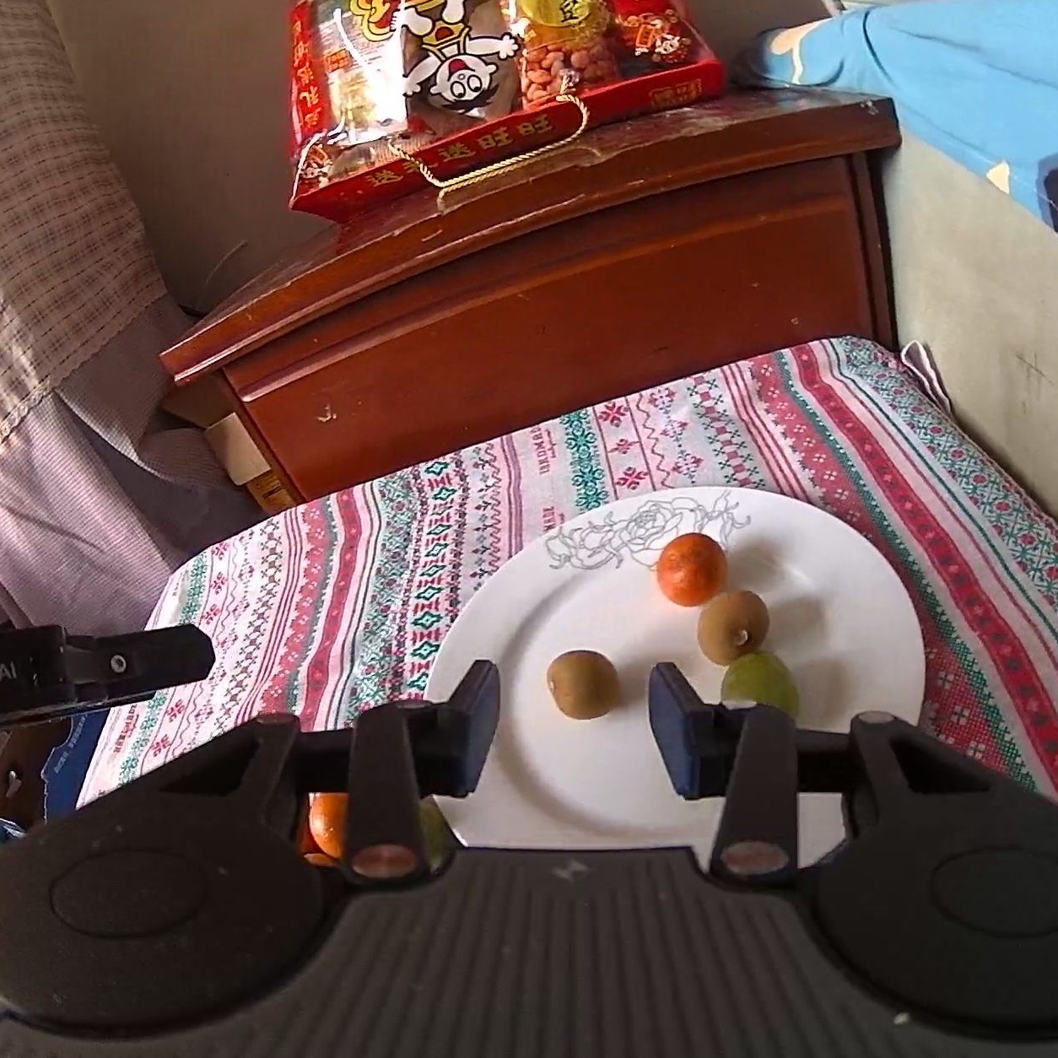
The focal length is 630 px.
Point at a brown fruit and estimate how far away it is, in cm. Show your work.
Location: (734, 622)
Edge pixels: (699, 642), (766, 607)
Span in pixels = sqrt((766 - 699)**2 + (642 - 607)**2) = 76 px
Physical span ~ 2.9 cm
Depth = focal length * physical span / span in pixels = 630 * 2.9 / 76 = 24.0 cm
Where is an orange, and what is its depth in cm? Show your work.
Location: (692, 564)
Edge pixels: (691, 533), (691, 606)
Span in pixels = 606 - 533 = 73 px
Physical span ~ 3.0 cm
Depth = focal length * physical span / span in pixels = 630 * 3.0 / 73 = 25.9 cm
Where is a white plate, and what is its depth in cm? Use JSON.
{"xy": [560, 781], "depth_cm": 22.5}
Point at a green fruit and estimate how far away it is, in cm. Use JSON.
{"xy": [757, 678], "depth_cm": 20.3}
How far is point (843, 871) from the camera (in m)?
0.05
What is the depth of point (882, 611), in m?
0.22
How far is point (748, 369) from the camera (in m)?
0.37
